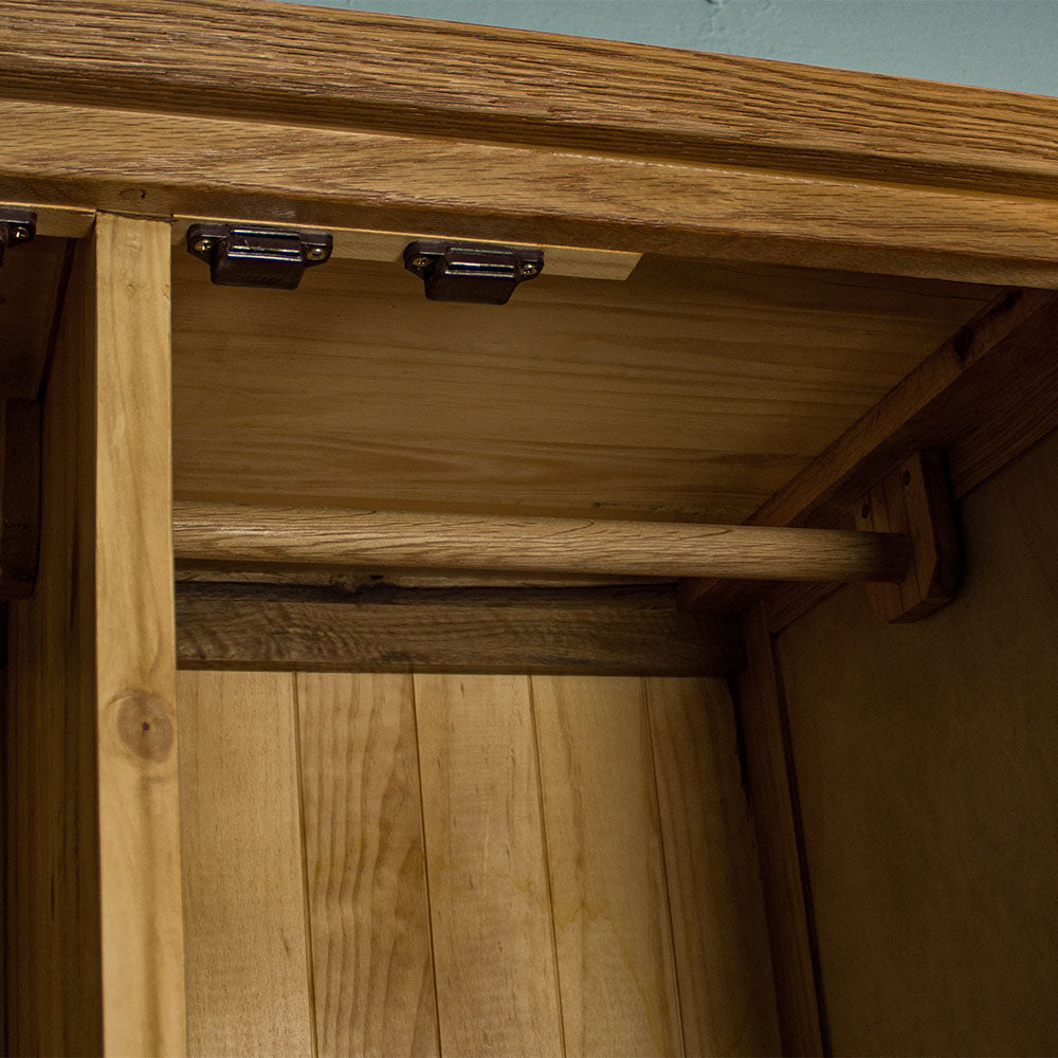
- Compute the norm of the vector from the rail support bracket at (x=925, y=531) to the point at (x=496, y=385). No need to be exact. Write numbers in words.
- Nine inches.
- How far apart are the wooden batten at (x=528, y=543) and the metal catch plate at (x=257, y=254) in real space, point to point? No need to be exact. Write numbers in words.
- Ten inches.
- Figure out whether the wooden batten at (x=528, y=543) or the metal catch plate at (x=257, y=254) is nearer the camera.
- The metal catch plate.
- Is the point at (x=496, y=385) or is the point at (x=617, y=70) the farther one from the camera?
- The point at (x=496, y=385).
